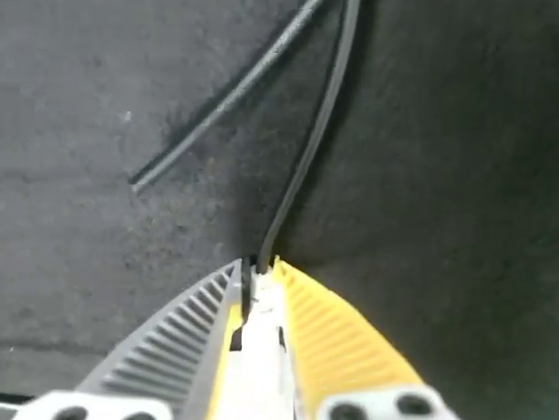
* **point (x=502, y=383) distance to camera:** 15 centimetres.
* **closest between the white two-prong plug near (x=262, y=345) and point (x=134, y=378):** Point (x=134, y=378).
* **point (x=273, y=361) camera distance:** 12 centimetres.
